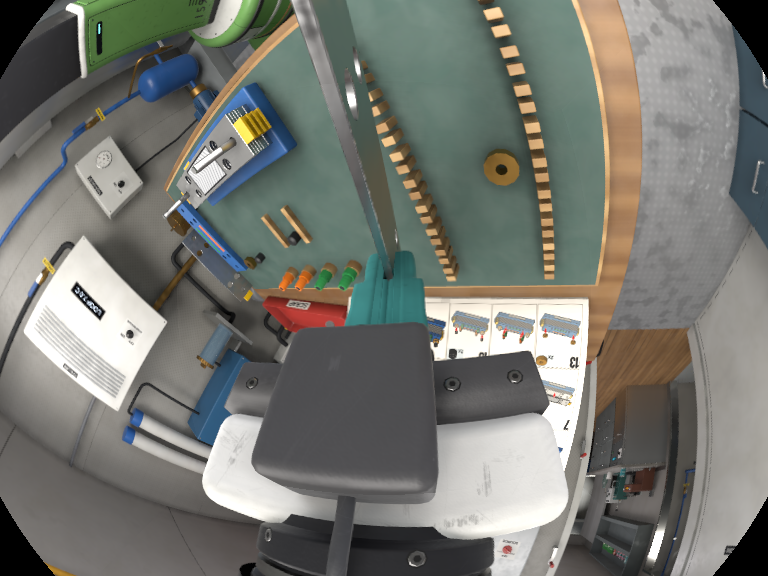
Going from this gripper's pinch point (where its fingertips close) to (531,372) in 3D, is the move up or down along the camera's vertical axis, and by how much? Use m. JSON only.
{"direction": "down", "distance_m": 0.033}

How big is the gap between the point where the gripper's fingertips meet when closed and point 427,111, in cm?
15.1

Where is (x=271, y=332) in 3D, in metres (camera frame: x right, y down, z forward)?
(-0.748, 0.296, 1.627)

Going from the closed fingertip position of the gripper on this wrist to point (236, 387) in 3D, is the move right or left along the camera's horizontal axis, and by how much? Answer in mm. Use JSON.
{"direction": "left", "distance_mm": 54}

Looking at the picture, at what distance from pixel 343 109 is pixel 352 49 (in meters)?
0.040

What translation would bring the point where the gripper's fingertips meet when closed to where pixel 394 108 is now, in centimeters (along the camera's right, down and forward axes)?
(0.4, -15.1, 4.1)

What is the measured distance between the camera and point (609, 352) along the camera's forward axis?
160.5 centimetres

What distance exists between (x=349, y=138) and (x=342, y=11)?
0.160 feet

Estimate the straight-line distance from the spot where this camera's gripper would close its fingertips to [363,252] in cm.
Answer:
23.0

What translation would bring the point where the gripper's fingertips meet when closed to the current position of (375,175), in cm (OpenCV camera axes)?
(-0.9, -3.3, -6.3)

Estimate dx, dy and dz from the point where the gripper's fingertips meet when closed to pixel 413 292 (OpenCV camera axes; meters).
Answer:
(0.007, 0.012, -0.043)

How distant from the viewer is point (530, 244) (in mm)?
257

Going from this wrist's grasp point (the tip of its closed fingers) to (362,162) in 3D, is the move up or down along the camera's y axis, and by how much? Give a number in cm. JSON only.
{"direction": "up", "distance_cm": 2.6}

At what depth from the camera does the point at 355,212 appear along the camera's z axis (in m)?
0.323

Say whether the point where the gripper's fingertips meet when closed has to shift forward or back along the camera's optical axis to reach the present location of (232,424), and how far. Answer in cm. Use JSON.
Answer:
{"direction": "back", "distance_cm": 9.8}

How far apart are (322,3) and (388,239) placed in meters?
0.100

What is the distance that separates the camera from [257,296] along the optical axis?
4.780ft

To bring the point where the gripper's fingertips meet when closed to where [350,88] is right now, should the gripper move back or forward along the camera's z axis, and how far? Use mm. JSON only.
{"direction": "back", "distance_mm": 94}

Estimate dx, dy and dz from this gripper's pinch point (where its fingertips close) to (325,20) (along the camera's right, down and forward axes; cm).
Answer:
(-1.8, -4.7, -12.4)

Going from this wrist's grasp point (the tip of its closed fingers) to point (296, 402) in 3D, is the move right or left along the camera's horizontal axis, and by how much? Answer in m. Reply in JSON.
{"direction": "left", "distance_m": 0.022}
